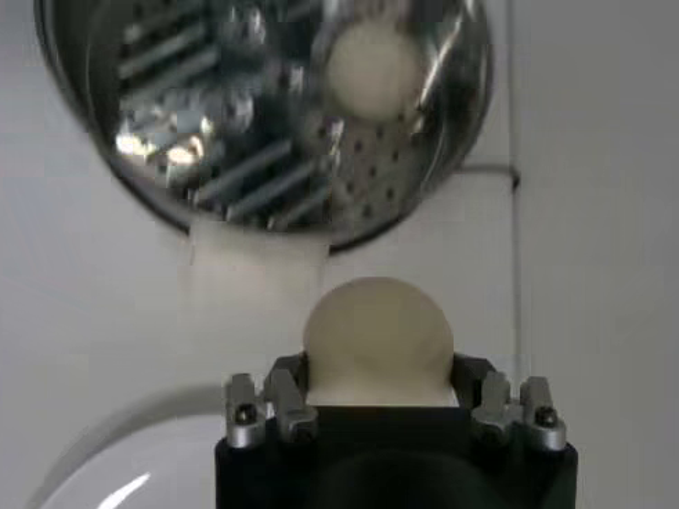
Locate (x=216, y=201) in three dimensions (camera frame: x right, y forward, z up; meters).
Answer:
(-0.091, 0.340, 0.039)

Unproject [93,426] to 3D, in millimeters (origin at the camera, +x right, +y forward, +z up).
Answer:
(-226, 423, -158)

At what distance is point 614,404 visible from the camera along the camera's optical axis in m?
0.536

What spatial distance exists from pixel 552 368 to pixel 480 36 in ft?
1.272

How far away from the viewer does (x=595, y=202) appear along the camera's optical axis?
1.936 feet

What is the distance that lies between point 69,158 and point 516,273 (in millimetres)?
509

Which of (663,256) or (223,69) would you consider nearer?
(223,69)

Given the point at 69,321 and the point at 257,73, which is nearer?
the point at 257,73

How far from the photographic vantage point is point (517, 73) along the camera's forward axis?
1.989 feet

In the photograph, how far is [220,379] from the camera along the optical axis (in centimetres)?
45.3

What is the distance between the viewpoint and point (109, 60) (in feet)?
1.126

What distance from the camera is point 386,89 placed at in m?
0.343

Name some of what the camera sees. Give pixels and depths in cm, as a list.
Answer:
- steamer (264, 112): 36.1 cm

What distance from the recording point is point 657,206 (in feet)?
2.007

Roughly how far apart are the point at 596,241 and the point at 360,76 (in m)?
0.416

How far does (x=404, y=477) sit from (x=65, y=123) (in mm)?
499

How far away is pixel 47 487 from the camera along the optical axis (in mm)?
406

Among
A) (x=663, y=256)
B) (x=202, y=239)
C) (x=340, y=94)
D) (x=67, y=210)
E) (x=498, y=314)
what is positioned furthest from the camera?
(x=663, y=256)
